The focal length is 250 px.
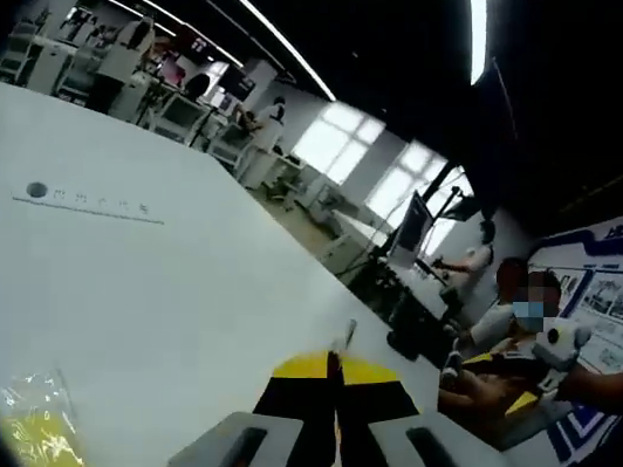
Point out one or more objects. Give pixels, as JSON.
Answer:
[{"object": "yellow block", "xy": [41, 460]}]

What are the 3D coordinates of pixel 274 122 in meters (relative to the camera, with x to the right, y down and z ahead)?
(-0.535, -1.534, 3.176)

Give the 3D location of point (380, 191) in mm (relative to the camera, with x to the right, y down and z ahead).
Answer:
(1328, -830, 4673)

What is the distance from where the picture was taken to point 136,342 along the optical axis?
0.177 metres

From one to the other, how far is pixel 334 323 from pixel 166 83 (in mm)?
3104

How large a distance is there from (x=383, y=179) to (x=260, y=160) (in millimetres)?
2434

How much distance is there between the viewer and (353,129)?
16.600ft

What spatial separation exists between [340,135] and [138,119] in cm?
405.7

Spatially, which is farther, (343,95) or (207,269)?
(343,95)

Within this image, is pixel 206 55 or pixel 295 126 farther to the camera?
pixel 295 126

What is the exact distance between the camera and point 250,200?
31.82 inches

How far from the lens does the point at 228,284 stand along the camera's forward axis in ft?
1.192

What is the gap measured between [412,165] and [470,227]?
1658 mm

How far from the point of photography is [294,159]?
4.795m

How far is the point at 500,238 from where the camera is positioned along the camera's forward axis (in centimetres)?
342.1

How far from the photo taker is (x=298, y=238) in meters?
3.517

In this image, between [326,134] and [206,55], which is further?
[326,134]

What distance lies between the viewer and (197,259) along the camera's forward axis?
362mm
